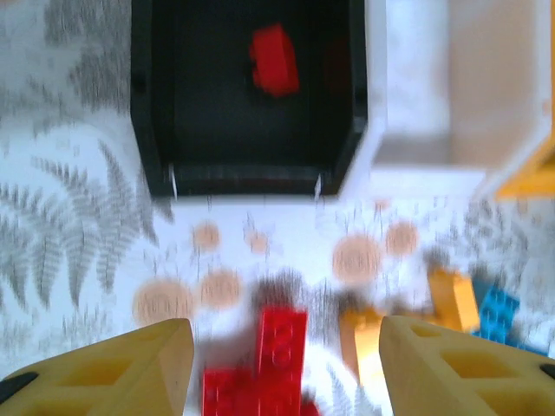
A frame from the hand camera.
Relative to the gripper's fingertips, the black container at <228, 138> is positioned 0.040 metres to the left, 0.012 metres up and 0.170 metres forward.
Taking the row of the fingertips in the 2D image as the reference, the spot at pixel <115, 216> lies above it.
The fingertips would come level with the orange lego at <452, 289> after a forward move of 0.128 metres.
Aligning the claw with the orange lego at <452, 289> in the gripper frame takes 0.125 metres to the right and 0.091 metres down.
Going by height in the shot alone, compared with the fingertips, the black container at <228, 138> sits higher.
